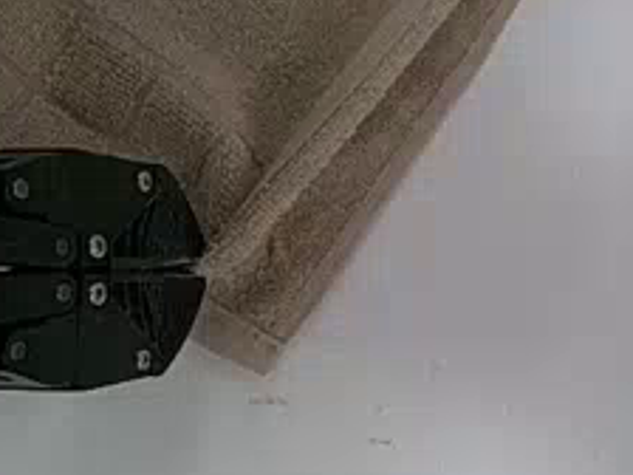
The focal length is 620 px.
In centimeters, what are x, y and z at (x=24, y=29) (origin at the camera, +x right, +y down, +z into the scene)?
(-9.2, -6.6, 21.4)

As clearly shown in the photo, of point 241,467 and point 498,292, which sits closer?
point 241,467

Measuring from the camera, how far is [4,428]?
209mm

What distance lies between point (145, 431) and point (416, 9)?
0.19 m

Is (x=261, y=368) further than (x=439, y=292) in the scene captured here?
No

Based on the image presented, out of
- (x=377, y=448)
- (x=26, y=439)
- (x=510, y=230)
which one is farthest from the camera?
(x=510, y=230)

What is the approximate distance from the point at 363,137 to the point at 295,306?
2.84 inches

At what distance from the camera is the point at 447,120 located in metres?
0.26

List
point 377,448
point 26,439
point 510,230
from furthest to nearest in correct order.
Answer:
1. point 510,230
2. point 377,448
3. point 26,439

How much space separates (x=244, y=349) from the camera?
0.23m

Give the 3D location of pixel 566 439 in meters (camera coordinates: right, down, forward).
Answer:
(0.116, 0.094, 0.268)

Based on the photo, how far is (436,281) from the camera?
10.06 inches

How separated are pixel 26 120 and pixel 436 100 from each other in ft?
0.49

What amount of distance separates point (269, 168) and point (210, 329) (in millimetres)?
61

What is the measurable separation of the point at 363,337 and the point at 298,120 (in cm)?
8.8

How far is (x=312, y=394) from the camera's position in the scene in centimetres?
23.7

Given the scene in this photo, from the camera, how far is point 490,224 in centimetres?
26.5

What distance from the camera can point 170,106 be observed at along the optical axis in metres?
0.22

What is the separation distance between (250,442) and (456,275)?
10.7cm

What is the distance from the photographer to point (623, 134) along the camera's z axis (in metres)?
0.29

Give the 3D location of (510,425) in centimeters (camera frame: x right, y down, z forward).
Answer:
(8.6, 8.4, 26.0)

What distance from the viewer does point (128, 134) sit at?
221 mm
